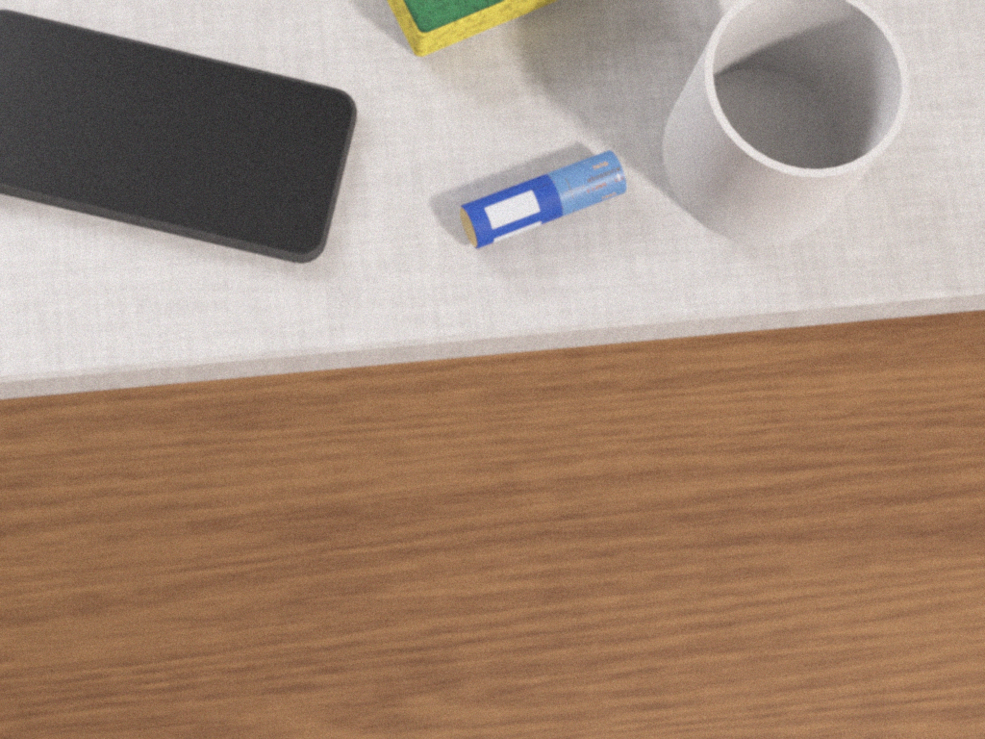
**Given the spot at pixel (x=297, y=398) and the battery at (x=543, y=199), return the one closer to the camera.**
the battery at (x=543, y=199)

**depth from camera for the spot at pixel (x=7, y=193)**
763 millimeters

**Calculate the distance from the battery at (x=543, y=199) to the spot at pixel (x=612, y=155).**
34 millimeters

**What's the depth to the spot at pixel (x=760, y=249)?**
796 millimeters

